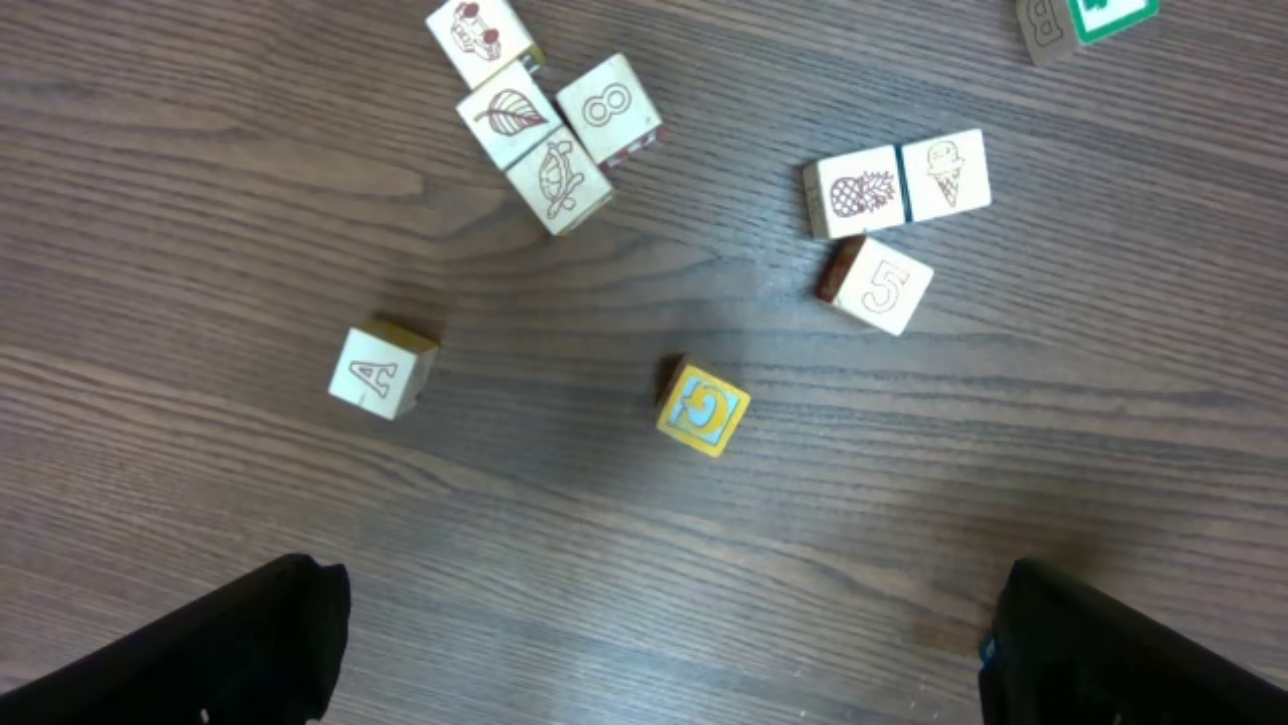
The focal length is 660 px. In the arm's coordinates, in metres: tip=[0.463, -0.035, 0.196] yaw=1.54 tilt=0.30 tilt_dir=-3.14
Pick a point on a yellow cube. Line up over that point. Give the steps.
Yellow cube: at (705, 403)
Going straight down, the gripper lands at: (648, 371)
Error right in the picture ≈ 0.023 m
Error up in the picture ≈ -0.008 m
Picture right, in the arm's axes = (cos(yaw), sin(yaw)) = (cos(1.54), sin(1.54)) = (0.031, 1.000)
Picture up, in the arm's axes = (-sin(yaw), cos(yaw)) = (-1.000, 0.031)
Move = error right · picture right + error up · picture up = 0.023 · (0.031, 1.000) + (-0.008) · (-1.000, 0.031) = (0.009, 0.023) m
New position = tip + move = (0.463, -0.035) + (0.009, 0.023) = (0.472, -0.012) m
Distance to move = √(0.009² + 0.023²) = 0.025 m
Lined up before the move (within 0.02 m)? 0.025 ≥ 0.02, so no
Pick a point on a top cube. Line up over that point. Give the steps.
Top cube: at (475, 43)
Going straight down, the gripper lands at: (648, 371)
Error right in the picture ≈ -0.066 m
Error up in the picture ≈ 0.129 m
Picture right, in the arm's axes = (cos(yaw), sin(yaw)) = (cos(1.54), sin(1.54)) = (0.031, 1.000)
Picture up, in the arm's axes = (-sin(yaw), cos(yaw)) = (-1.000, 0.031)
Move = error right · picture right + error up · picture up = -0.066 · (0.031, 1.000) + 0.129 · (-1.000, 0.031) = (-0.131, -0.062) m
New position = tip + move = (0.463, -0.035) + (-0.131, -0.062) = (0.332, -0.097) m
Distance to move = √((-0.131)² + (-0.062)²) = 0.145 m
Lined up before the move (within 0.02 m)? 0.145 ≥ 0.02, so no
